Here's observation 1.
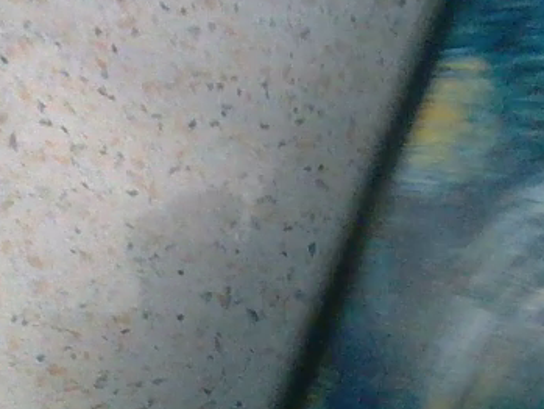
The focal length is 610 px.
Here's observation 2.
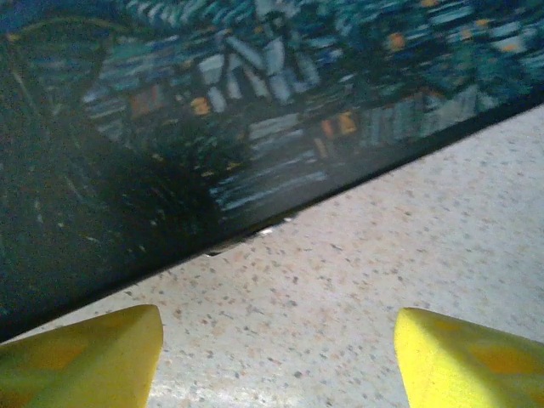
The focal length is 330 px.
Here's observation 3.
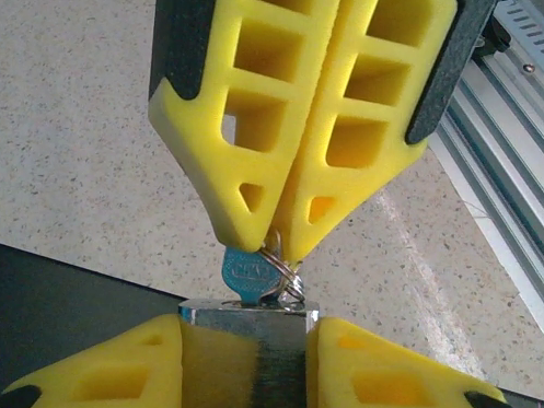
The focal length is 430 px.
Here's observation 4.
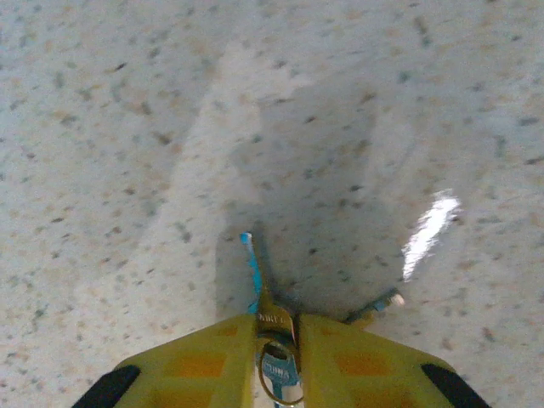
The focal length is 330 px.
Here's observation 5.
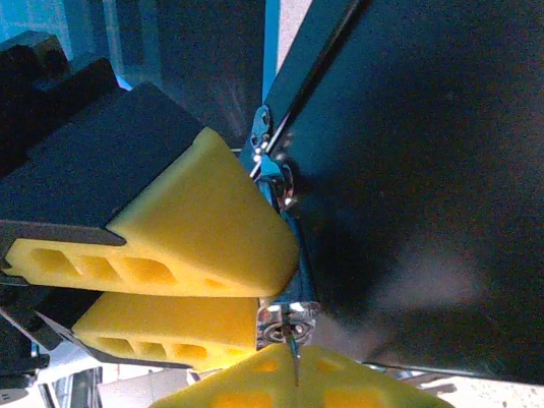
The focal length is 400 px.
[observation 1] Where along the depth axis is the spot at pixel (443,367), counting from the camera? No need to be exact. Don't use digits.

Four inches.

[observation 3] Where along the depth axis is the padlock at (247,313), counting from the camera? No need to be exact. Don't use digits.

Three inches.

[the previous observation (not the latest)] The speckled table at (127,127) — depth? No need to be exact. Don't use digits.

Three inches.

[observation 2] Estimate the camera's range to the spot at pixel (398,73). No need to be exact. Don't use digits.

Three inches.

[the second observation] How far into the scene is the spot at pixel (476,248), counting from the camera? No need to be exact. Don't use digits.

Eight inches.

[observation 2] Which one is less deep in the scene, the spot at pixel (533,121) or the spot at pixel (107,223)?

The spot at pixel (107,223).

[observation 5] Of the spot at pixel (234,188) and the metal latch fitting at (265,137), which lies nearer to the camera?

The spot at pixel (234,188).

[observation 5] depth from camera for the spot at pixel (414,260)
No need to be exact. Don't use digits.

Three inches.

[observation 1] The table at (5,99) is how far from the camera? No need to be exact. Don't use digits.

Seven inches.

